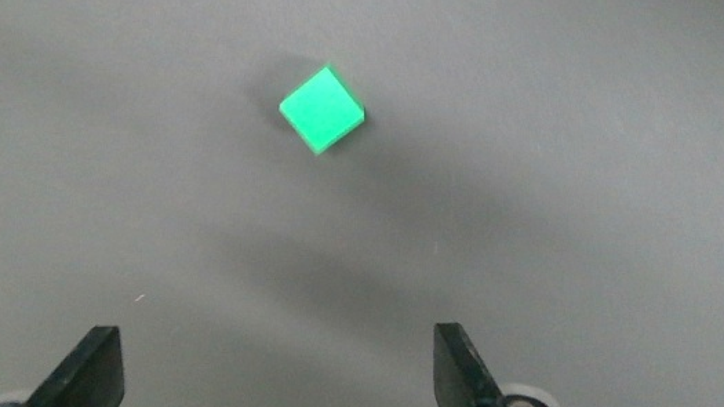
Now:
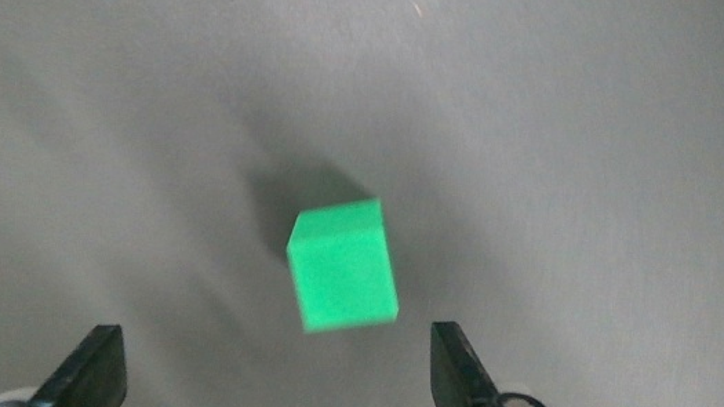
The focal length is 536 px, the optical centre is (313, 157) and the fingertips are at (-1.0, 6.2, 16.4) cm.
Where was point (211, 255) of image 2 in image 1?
[231, 148]
